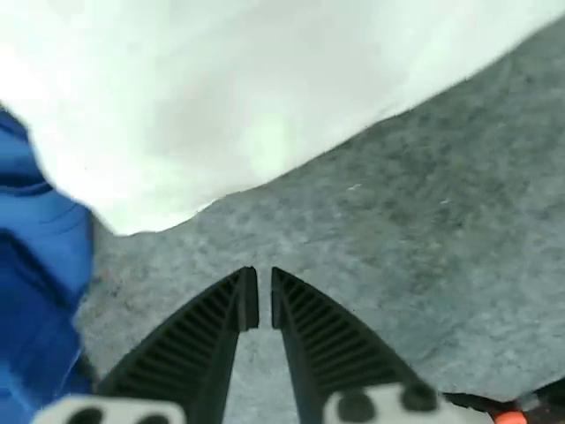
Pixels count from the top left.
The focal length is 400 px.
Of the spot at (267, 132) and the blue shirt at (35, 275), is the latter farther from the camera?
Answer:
Yes.
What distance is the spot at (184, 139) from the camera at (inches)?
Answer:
4.8 in.
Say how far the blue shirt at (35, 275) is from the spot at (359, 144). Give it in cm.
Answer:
12.8 cm.
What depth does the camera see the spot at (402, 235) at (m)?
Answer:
0.170 m.
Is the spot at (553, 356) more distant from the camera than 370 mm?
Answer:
No.
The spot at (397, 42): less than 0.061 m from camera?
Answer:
No.
